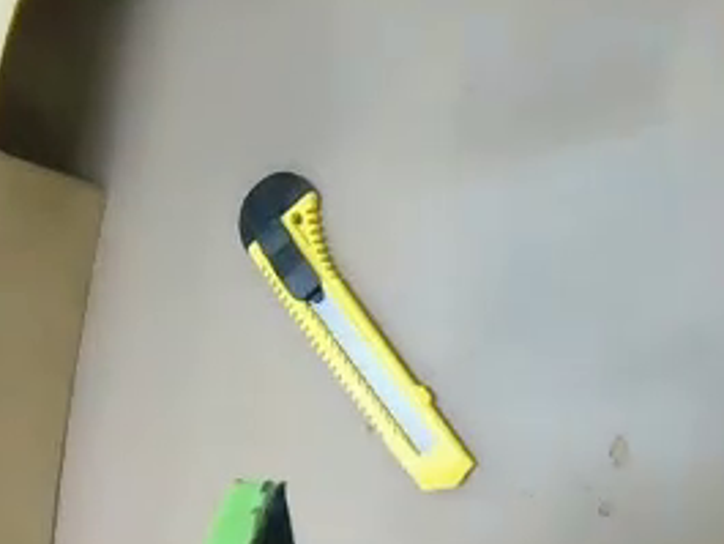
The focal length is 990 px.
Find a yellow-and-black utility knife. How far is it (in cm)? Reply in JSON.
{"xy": [280, 209], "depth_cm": 39.2}
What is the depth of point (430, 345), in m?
0.378
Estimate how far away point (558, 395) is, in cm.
36.2
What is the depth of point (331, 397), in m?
0.384
